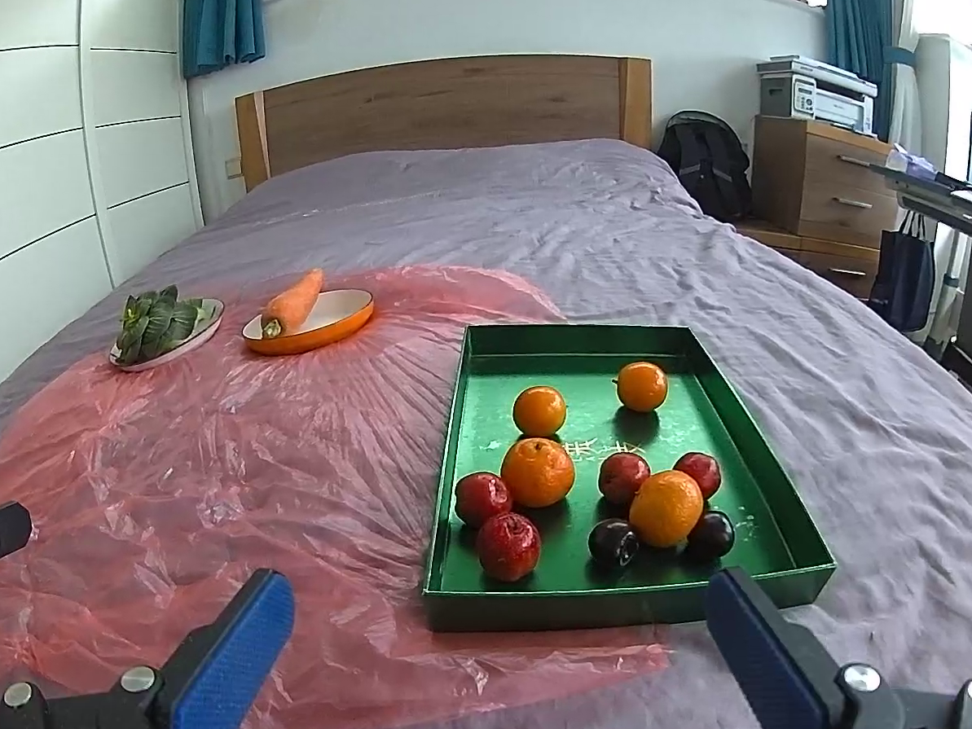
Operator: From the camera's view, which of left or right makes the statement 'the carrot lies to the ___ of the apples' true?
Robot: left
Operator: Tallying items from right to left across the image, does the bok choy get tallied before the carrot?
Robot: no
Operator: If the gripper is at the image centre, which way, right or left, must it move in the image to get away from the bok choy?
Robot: right
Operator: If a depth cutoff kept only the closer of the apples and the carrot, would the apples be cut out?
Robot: no
